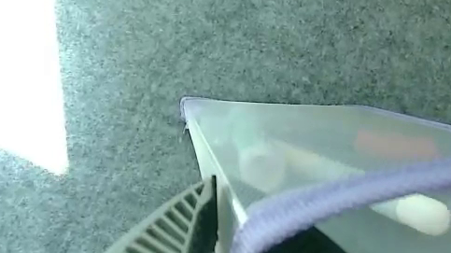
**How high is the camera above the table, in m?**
It's 0.286m up.

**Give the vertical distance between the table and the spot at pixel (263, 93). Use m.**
It's 0.000m up.

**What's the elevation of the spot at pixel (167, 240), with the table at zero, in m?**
Its height is 0.176m.

